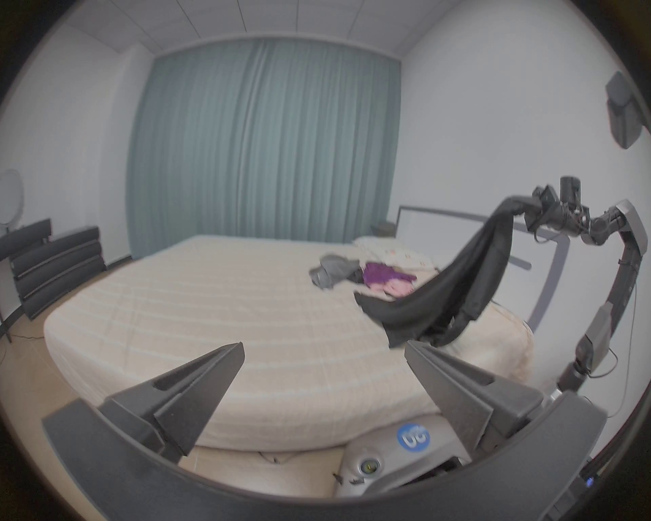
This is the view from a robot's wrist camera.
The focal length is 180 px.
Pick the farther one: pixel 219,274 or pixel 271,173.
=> Pixel 271,173
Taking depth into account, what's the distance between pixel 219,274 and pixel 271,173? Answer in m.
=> 1.33 metres
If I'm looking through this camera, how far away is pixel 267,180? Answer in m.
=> 1.69 metres
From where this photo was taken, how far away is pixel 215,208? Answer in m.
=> 1.68 metres
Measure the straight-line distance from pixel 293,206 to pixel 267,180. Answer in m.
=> 0.39 metres
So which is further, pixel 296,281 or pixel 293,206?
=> Pixel 293,206
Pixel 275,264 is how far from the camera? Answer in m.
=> 0.99 metres
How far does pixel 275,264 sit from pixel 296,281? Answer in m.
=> 0.24 metres
